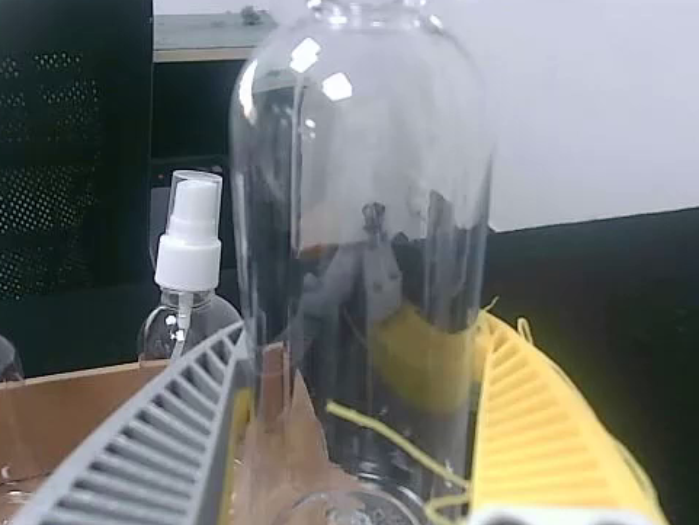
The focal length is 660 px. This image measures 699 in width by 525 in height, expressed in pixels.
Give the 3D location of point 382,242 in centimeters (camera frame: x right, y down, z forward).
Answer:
(0.5, -0.3, 10.1)

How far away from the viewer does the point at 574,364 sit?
424mm

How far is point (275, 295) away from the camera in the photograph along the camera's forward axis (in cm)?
10.8

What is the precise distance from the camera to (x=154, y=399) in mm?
101

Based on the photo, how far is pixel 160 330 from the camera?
25.1 centimetres

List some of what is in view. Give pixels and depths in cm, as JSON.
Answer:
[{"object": "bottle", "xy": [361, 147], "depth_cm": 9.6}]

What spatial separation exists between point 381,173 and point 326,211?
10mm

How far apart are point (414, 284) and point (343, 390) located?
21 mm

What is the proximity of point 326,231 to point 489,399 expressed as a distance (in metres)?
0.036

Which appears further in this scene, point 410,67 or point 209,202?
point 209,202

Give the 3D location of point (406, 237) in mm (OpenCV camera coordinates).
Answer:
(9, -4, 101)

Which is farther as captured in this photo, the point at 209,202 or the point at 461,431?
the point at 209,202

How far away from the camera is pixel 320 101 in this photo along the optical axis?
0.095m

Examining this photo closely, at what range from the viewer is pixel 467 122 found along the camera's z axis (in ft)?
0.328

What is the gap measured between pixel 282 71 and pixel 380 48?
0.015 meters

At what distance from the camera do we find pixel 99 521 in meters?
0.082

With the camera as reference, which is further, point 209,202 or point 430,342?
point 209,202

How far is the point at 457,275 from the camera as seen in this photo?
0.106m
